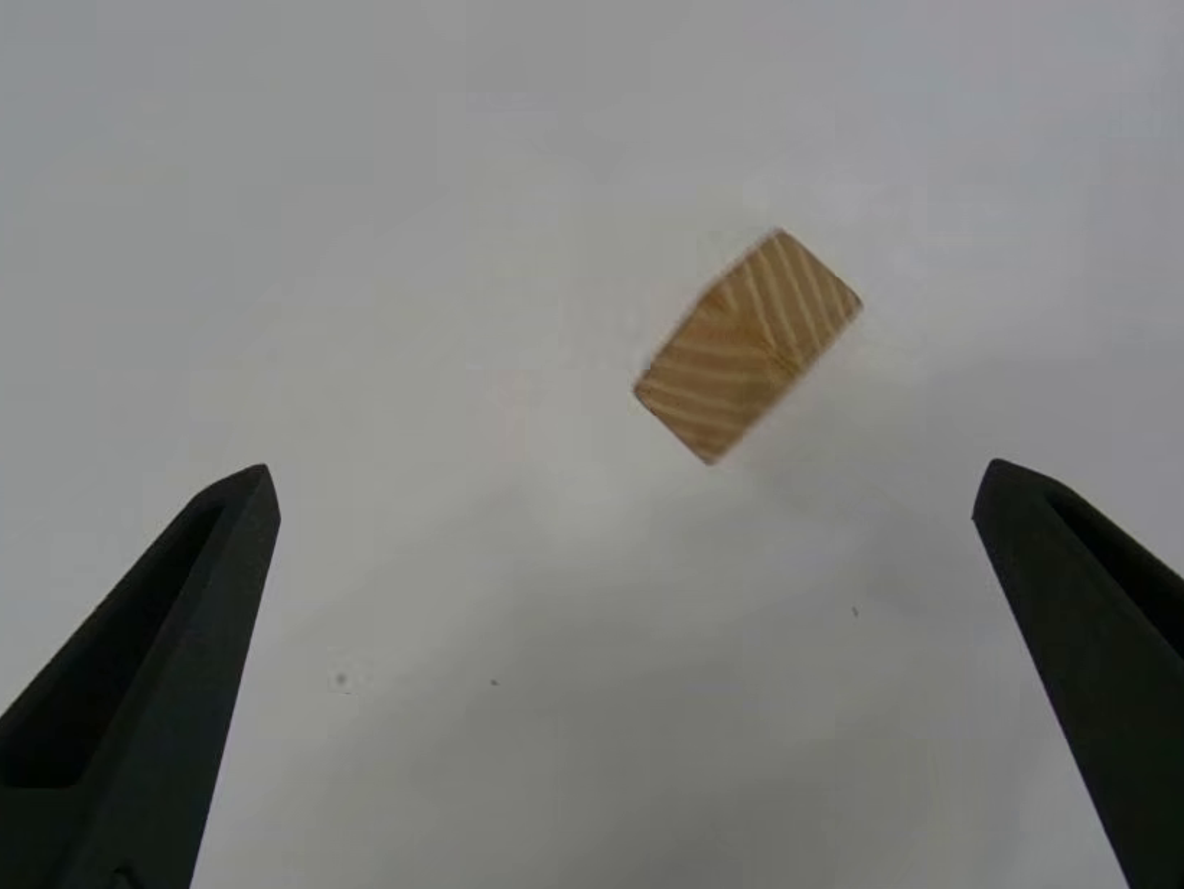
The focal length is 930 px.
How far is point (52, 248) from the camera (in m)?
0.23
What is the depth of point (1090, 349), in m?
0.20
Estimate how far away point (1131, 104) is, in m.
0.20
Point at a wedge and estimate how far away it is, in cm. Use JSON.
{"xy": [749, 347], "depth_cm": 18.8}
